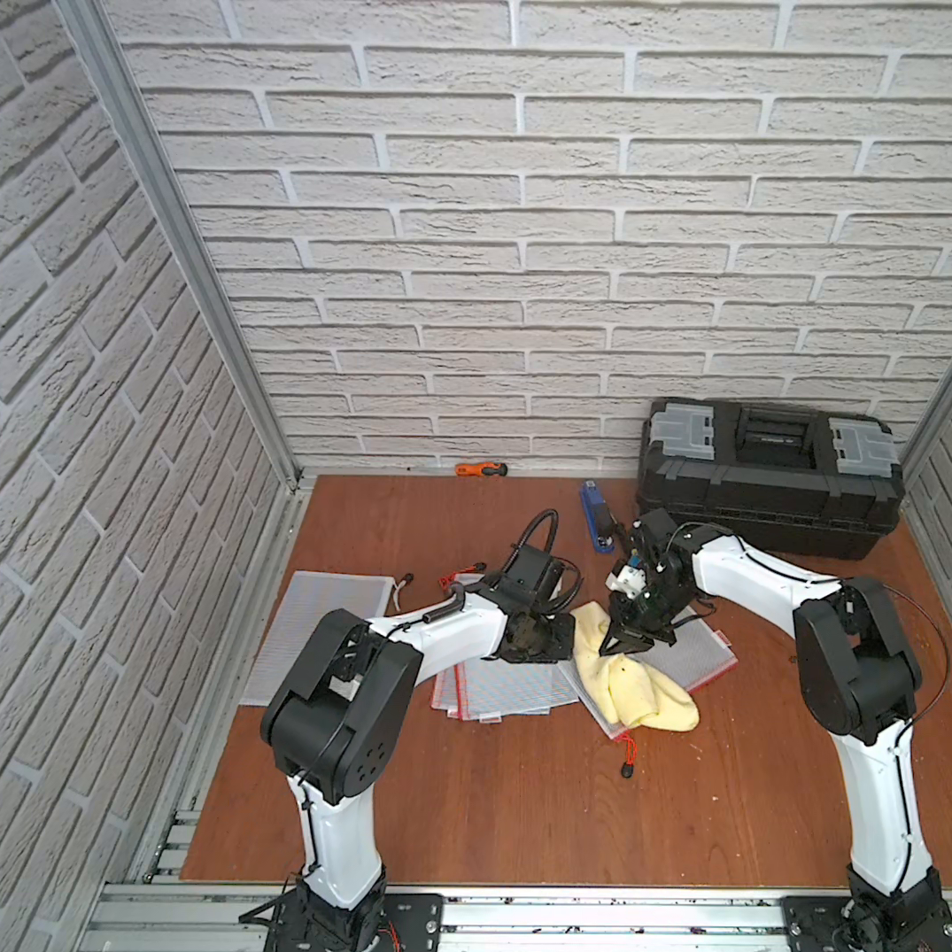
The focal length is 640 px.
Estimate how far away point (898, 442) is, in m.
1.203
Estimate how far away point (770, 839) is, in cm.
82.6
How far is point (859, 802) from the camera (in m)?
0.638
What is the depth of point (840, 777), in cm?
65.2
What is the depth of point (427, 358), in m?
1.076
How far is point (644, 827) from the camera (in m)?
0.832
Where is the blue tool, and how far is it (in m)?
(604, 522), 1.081 m
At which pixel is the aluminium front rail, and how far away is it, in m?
(530, 935), 0.766 m
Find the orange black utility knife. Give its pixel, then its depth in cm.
(463, 467), 124.3 cm
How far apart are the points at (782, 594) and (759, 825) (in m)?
0.386
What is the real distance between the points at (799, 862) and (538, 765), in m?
0.354
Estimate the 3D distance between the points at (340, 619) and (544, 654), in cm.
37.0
